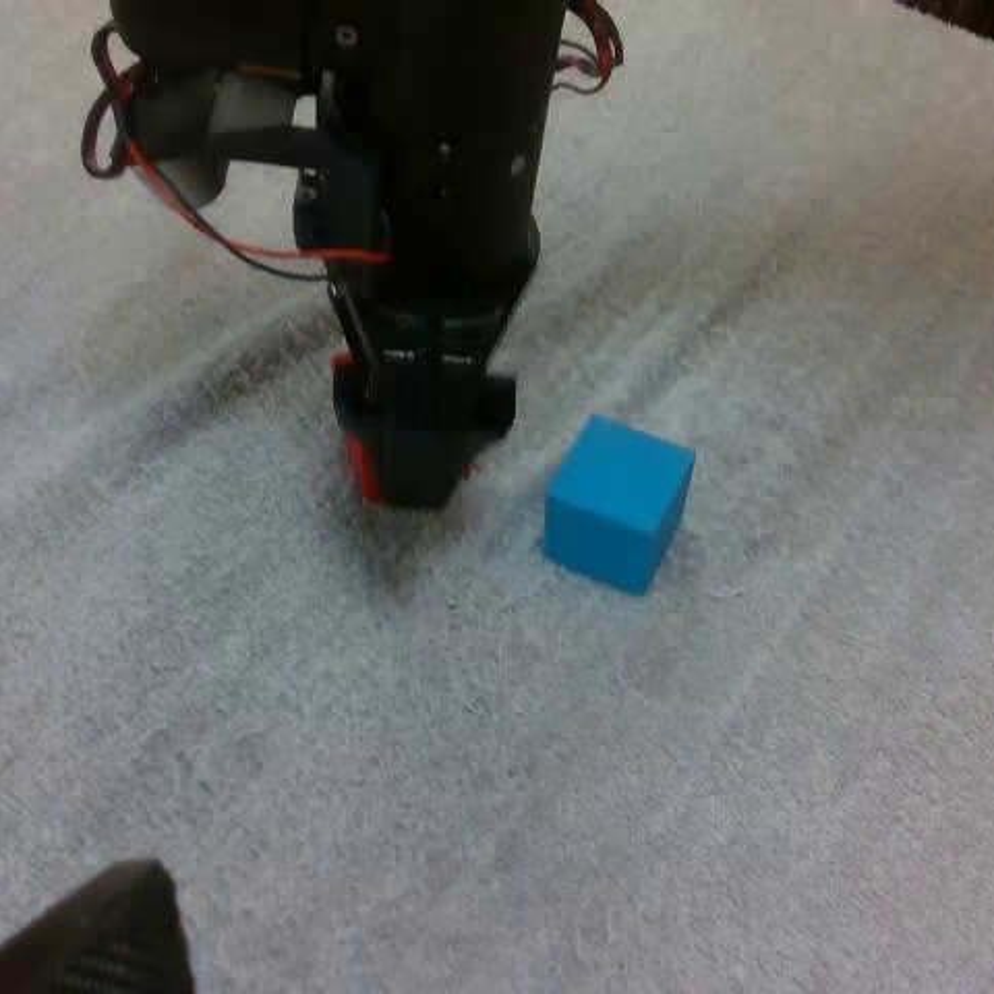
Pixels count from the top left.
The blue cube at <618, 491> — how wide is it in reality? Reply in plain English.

I'd put it at 4.9 cm.

